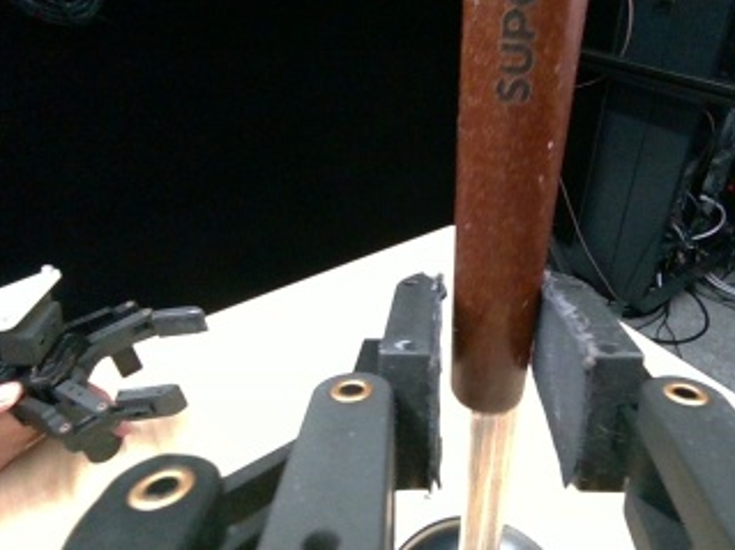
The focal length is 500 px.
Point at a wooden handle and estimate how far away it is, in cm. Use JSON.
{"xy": [524, 31], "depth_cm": 7.1}
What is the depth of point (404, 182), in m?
1.322
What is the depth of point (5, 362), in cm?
33.5
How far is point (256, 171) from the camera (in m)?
1.048
